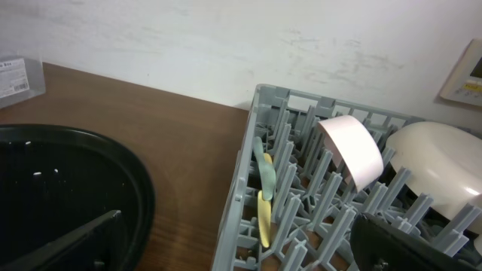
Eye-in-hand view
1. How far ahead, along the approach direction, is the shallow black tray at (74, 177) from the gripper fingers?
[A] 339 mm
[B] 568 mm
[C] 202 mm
C
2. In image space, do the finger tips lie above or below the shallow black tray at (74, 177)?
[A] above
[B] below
B
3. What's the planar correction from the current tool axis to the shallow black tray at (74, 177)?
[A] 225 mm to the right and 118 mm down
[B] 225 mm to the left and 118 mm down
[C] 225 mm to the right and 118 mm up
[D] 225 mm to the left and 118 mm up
B
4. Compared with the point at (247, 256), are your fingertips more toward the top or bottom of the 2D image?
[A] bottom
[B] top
B
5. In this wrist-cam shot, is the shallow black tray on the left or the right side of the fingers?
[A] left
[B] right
A
